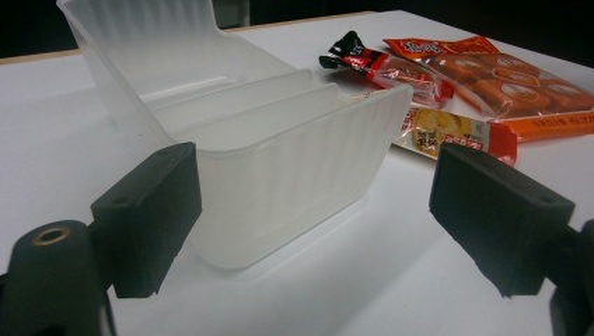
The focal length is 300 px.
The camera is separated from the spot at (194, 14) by 27.9 cm.
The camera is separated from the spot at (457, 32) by 56.9 cm.
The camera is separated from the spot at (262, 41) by 45.0 cm.
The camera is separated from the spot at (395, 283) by 16.8 cm.
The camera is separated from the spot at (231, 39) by 30.0 cm.
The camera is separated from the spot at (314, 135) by 12.1 cm.
